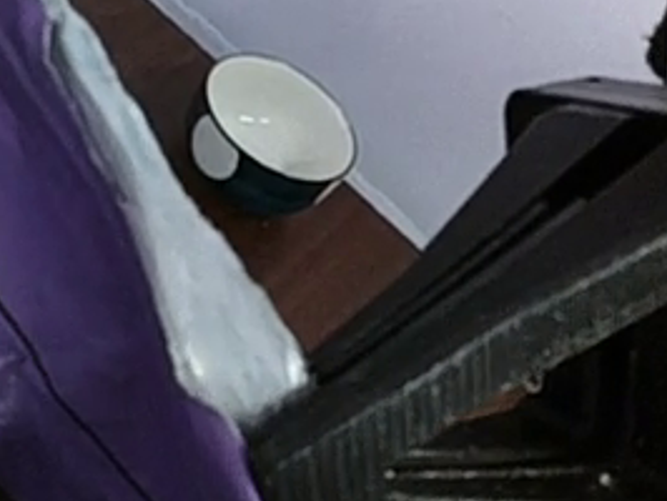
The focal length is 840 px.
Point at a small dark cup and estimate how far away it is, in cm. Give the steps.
Position in the image: (269, 131)
Opposite edges: (206, 83), (330, 191)
Apparent size = √((330 − 206)² + (191 − 83)²) = 164 px
Physical size ≈ 10.5 cm
Depth = focal length × physical size ÷ apparent size = 840 × 10.5 ÷ 164 = 53.8 cm
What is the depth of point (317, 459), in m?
0.09
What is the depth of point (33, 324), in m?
0.11
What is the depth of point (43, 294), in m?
0.11
